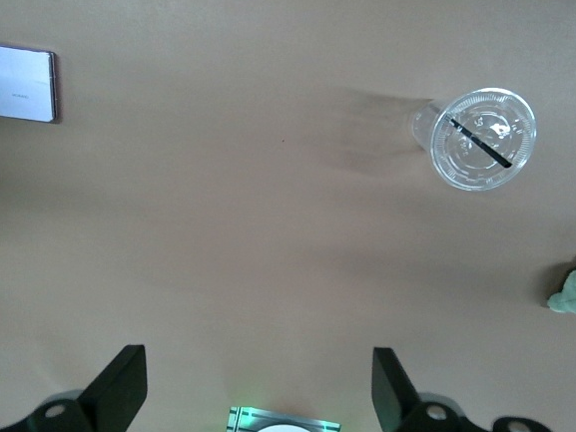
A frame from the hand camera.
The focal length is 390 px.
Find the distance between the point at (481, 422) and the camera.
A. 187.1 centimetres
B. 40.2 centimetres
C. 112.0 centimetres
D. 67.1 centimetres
D.
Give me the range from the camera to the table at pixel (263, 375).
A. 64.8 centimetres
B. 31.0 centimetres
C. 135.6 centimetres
A.
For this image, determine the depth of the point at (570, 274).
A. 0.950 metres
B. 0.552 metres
B.
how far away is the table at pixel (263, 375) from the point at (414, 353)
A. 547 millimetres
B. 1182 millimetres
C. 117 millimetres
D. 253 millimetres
D.
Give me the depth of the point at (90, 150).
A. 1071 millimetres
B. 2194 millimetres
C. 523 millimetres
C.
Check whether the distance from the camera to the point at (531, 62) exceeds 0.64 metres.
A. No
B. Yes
A.
